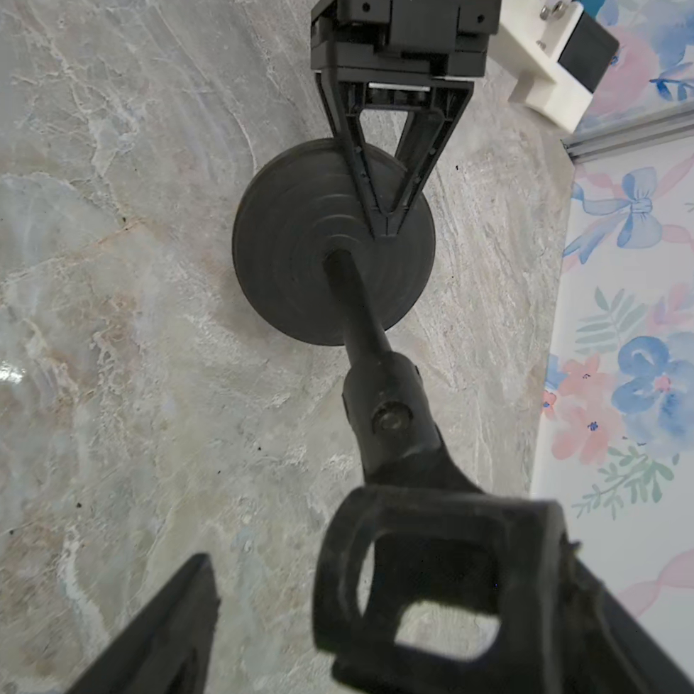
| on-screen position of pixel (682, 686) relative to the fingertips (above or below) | below |
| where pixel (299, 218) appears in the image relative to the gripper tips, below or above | above |
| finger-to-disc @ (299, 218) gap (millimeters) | 181 |
